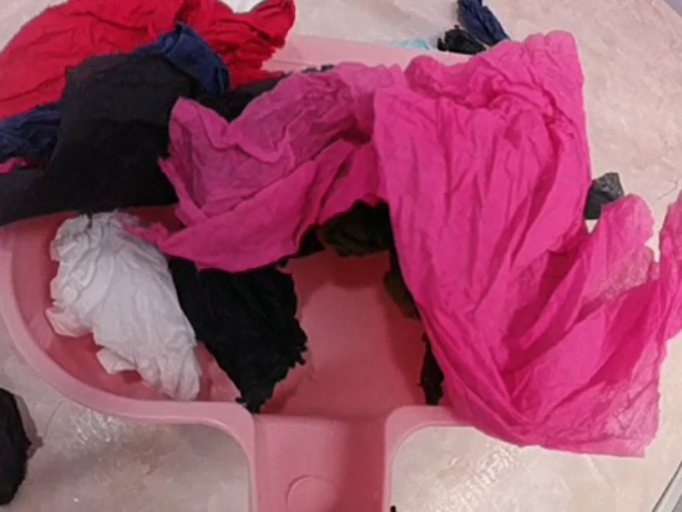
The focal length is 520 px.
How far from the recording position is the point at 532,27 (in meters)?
0.32

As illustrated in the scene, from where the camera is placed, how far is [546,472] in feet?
0.66

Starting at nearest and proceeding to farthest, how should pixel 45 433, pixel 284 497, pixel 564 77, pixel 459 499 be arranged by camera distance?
pixel 284 497
pixel 564 77
pixel 45 433
pixel 459 499

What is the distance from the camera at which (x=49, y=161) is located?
0.09 meters

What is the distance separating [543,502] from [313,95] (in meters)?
0.19

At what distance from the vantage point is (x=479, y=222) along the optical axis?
0.09m

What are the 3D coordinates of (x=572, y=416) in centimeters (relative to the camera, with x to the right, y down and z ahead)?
(4.2, 2.8, 8.5)

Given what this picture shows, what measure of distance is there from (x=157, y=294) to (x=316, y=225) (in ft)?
0.11

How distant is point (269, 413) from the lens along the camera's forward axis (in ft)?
0.32

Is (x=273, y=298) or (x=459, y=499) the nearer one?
(x=273, y=298)

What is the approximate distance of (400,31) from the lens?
287 millimetres

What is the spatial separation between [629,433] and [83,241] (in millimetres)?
112

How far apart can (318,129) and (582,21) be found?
0.35 meters

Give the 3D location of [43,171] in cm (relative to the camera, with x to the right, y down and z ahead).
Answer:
(-5.5, -1.6, 8.6)

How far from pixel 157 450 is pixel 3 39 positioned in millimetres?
233

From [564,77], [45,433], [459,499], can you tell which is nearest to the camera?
[564,77]

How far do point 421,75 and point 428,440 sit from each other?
0.472 ft

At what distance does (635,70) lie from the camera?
33.8 cm

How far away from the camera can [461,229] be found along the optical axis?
90mm

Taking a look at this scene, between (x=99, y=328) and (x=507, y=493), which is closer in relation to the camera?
(x=99, y=328)

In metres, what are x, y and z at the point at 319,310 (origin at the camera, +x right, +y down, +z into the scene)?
(-0.004, 0.011, 0.105)

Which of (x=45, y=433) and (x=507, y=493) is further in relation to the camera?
(x=507, y=493)

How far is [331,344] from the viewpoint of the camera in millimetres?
103
